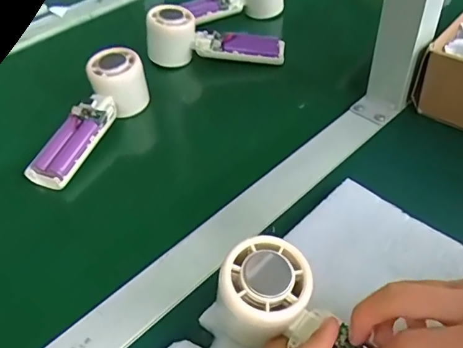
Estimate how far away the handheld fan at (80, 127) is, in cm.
46.8
